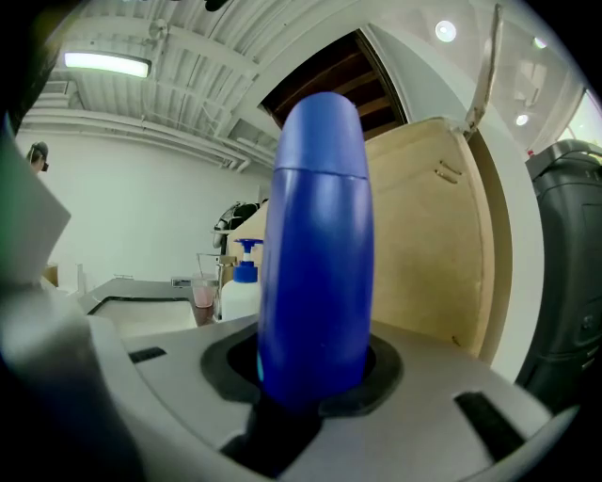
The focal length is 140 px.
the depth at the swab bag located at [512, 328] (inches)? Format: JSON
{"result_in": null}

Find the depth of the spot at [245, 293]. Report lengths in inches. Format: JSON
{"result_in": 5.4}

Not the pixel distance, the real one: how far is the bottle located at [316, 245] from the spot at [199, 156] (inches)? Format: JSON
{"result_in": 117.3}

